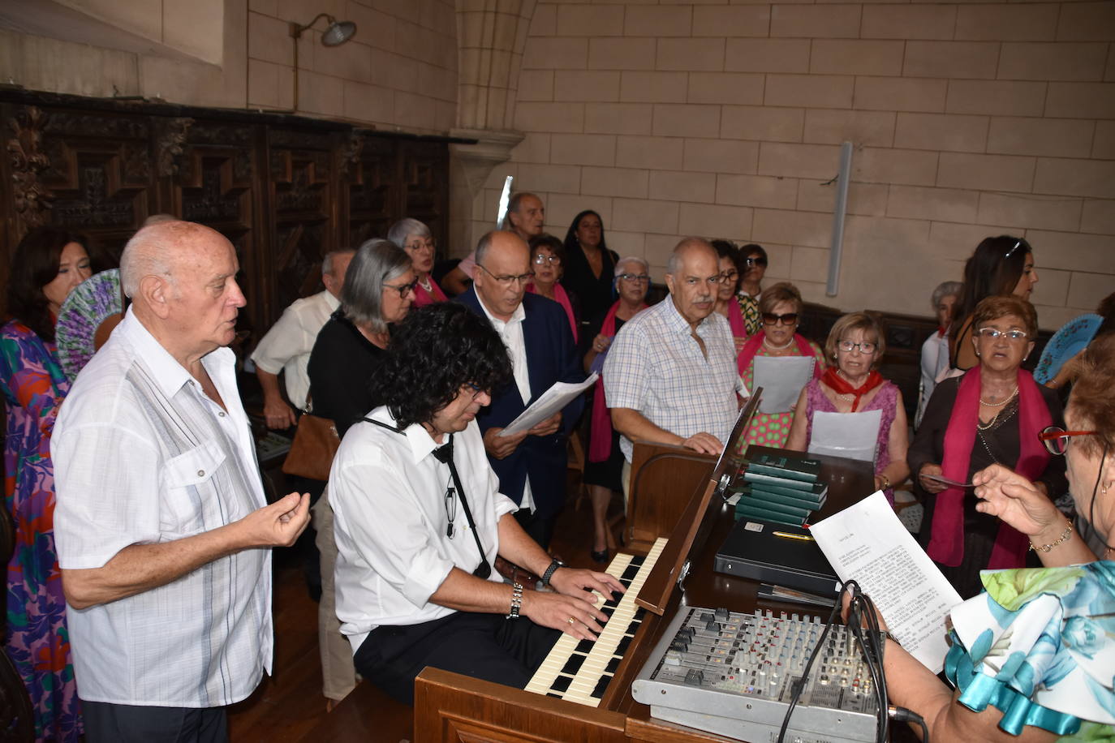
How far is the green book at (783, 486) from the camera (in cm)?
242.0
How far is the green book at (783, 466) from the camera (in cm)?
247.1
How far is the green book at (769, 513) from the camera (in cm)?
238.3
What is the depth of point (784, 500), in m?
2.383
